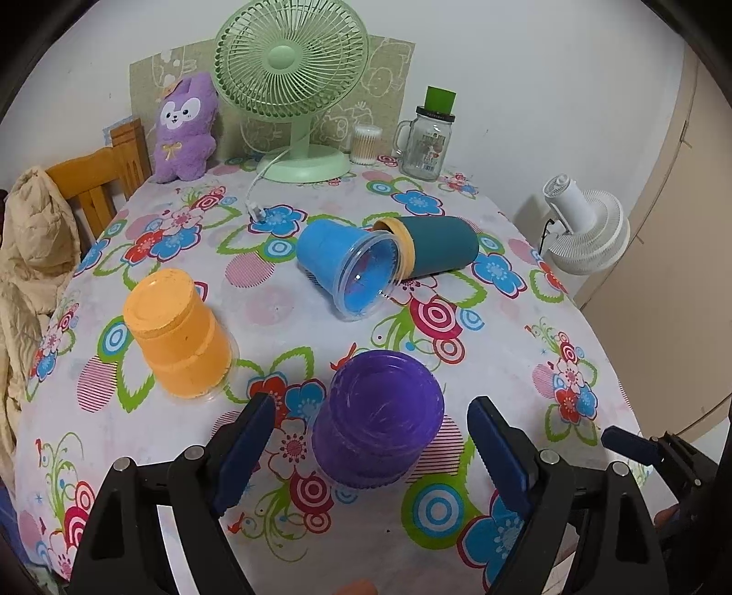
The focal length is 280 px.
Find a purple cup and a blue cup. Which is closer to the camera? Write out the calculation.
Purple cup: at (382, 410), depth ≈ 11.5 cm
Blue cup: at (339, 251), depth ≈ 20.8 cm
Depths: 11.5 < 20.8
Closer: purple cup
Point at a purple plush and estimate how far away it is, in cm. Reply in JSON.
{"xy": [184, 145], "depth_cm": 34.7}
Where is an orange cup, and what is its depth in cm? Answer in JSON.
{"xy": [181, 339], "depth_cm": 14.0}
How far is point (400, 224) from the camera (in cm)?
25.2
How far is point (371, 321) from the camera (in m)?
0.25
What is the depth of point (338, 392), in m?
0.12
